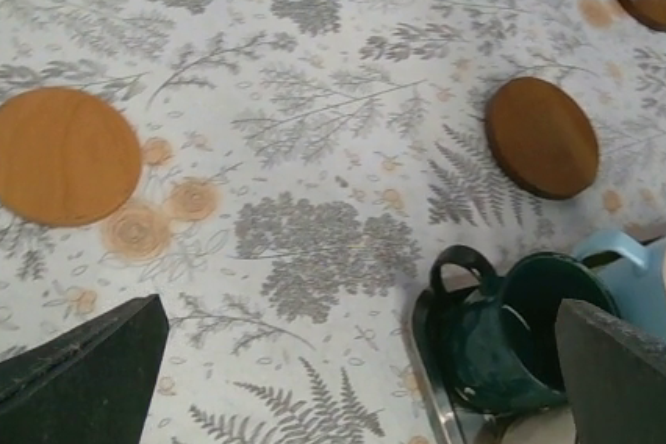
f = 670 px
- If every pixel's x were replaced by width minus x, which side would the dark green cup land on, left or right?
= left
- If the dark green cup were removed, would the number of items to the right of the gripper, from the camera's view, go down?
= yes
